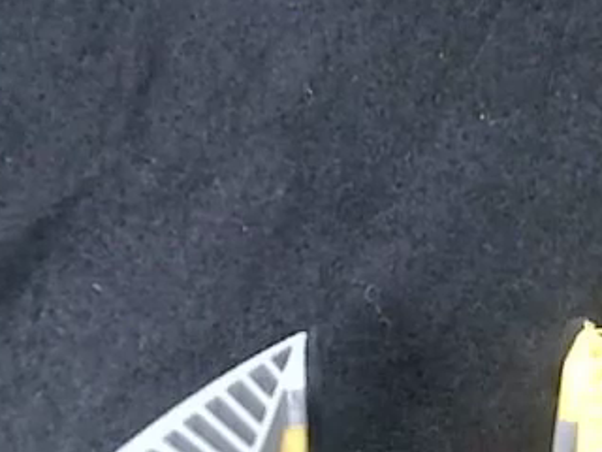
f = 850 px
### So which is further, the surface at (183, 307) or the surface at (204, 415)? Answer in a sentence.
It would be the surface at (183, 307).

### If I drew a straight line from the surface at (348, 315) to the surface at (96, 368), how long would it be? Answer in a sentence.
I'd say 4.2 centimeters.

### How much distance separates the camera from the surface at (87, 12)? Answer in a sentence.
It's roughly 14.2 centimeters from the lens.

